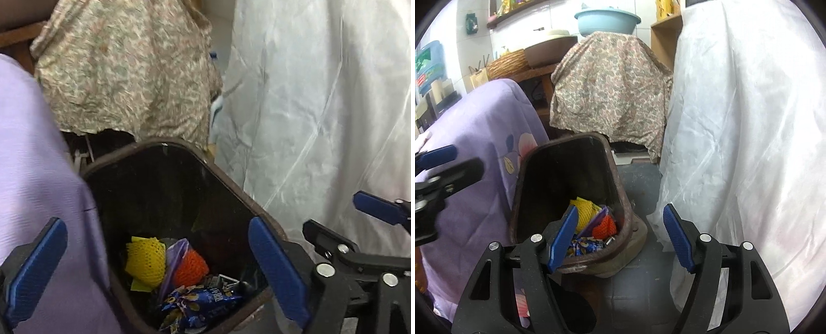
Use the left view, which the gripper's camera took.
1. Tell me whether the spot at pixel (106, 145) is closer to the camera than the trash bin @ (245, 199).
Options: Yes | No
No
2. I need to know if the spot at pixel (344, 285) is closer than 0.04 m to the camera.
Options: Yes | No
No
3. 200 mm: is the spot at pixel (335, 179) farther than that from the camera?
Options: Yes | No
Yes
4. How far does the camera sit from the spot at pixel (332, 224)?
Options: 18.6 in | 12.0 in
18.6 in
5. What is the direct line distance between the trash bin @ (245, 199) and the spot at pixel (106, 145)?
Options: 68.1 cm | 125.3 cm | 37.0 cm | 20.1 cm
68.1 cm
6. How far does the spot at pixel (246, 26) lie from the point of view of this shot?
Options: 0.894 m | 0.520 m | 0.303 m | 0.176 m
0.520 m
